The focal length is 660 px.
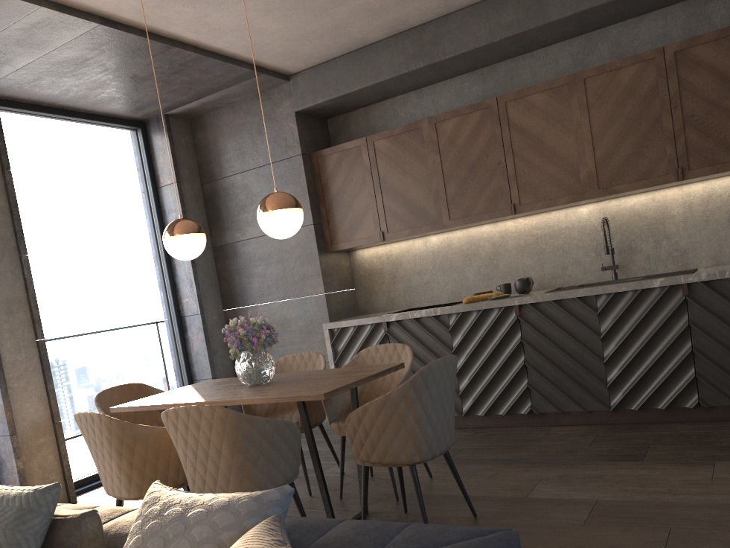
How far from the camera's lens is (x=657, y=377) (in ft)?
14.0

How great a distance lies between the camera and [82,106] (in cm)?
548

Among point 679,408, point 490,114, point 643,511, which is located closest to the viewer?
point 643,511

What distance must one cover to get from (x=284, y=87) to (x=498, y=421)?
10.8 feet

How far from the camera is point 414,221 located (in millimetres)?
5356

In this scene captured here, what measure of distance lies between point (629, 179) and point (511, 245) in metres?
1.09

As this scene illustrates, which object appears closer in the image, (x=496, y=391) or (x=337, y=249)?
(x=496, y=391)

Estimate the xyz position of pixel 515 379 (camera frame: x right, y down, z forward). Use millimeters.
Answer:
(1102, 771, 4759)

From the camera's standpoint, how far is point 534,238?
205 inches

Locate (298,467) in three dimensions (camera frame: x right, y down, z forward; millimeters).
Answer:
(-307, 886, 2942)

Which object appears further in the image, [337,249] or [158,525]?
[337,249]

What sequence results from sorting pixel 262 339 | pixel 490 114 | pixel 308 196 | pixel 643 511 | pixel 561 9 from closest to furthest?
pixel 643 511 → pixel 262 339 → pixel 561 9 → pixel 490 114 → pixel 308 196

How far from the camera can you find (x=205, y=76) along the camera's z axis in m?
5.27

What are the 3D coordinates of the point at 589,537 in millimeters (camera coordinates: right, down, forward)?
(957, 1116, 2697)

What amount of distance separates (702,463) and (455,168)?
275cm

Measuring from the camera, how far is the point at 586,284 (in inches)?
193

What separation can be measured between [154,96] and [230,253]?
149cm

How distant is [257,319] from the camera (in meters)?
3.59

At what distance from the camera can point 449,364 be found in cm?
296

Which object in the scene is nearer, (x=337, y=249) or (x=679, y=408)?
(x=679, y=408)

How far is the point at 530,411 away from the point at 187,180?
3697mm

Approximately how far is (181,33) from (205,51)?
1.07ft

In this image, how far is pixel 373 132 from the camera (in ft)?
19.3
